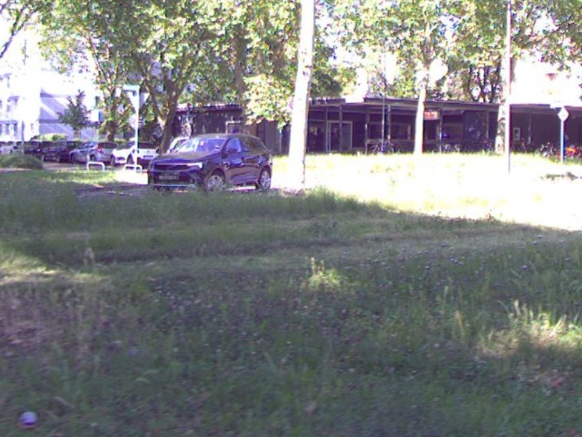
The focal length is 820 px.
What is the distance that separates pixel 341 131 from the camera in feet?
217

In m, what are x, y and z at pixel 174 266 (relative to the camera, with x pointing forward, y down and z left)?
(8.00, 0.43, 1.13)

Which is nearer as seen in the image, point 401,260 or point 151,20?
point 401,260

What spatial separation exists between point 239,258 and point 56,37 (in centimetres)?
5833

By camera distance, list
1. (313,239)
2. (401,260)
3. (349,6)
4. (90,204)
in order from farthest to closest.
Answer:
(349,6) > (90,204) > (313,239) > (401,260)

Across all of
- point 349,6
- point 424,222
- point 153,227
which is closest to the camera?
point 153,227

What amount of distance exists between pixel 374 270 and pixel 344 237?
3431 millimetres

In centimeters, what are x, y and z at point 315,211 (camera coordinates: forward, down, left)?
(1404, -14, -41)

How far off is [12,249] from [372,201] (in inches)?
316

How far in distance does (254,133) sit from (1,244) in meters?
50.6

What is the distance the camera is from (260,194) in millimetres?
15684

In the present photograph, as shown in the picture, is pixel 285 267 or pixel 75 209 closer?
pixel 285 267

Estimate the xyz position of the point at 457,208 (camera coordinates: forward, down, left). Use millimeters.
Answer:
(14865, -197, -2990)

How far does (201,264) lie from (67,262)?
4.75ft

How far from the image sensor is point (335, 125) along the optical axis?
64632mm

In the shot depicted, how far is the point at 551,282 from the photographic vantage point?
7282mm

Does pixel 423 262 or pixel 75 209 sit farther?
pixel 75 209

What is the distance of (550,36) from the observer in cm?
4537

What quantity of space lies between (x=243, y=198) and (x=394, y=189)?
3409mm

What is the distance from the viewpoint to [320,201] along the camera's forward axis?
1496cm

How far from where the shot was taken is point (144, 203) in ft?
44.1

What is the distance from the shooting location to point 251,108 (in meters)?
45.0

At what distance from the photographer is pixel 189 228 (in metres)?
10.3
